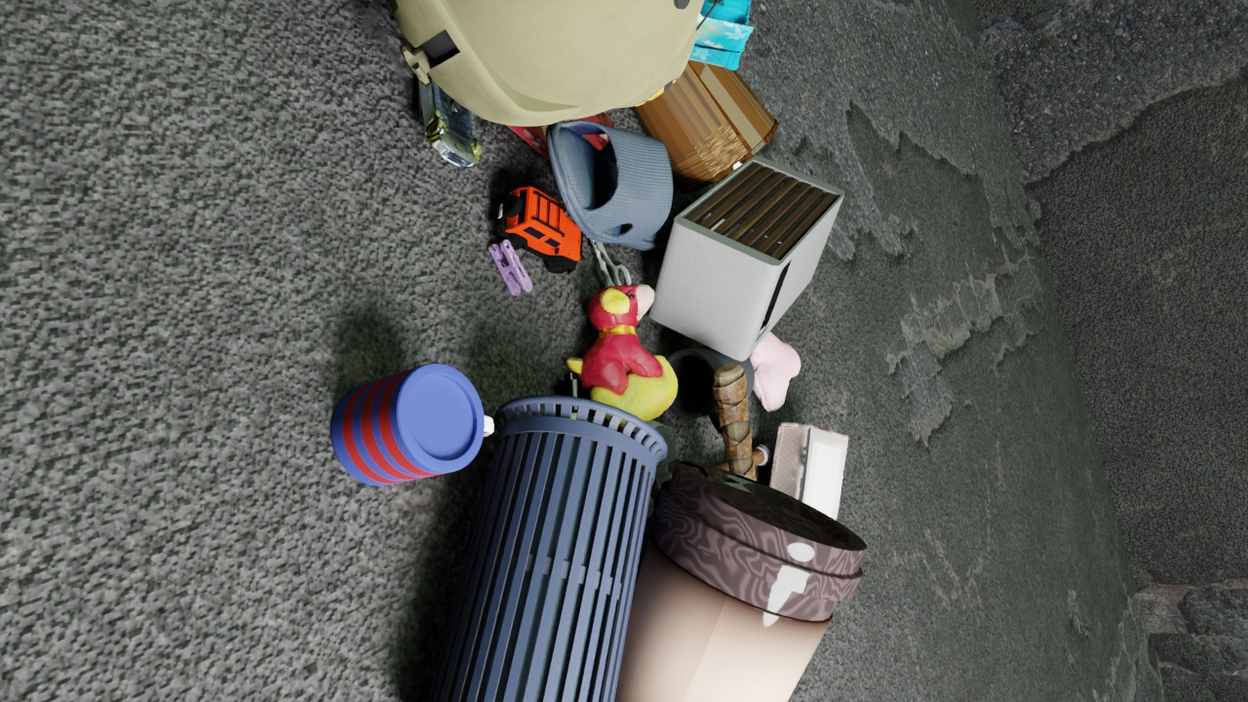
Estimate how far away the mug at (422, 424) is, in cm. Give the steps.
Edge pixels: (334, 450), (481, 404)
Physical span ≈ 11.0 cm
Apparent span = √((481 − 334)² + (450 − 404)²) = 154 px
Focal length ≈ 890 px
Distance = focal length × physical span / apparent span = 890 × 11.0 / 154 = 63.6 cm
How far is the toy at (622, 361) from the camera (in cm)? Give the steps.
Edge pixels: (643, 284), (643, 420)
Physical span ≈ 12.8 cm
Apparent span = 420 − 284 = 136 px
Distance = focal length × physical span / apparent span = 890 × 12.8 / 136 = 83.8 cm
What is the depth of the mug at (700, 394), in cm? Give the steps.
Edge pixels: (671, 366), (752, 366)
Physical span ≈ 8.4 cm
Apparent span = 752 − 671 = 81 px
Distance = focal length × physical span / apparent span = 890 × 8.4 / 81 = 92.3 cm
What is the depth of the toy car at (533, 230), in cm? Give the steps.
Edge pixels: (499, 203), (581, 255)
Physical span ≈ 8.7 cm
Apparent span = √((581 − 499)² + (255 − 203)²) = 97 px
Distance = focal length × physical span / apparent span = 890 × 8.7 / 97 = 79.8 cm
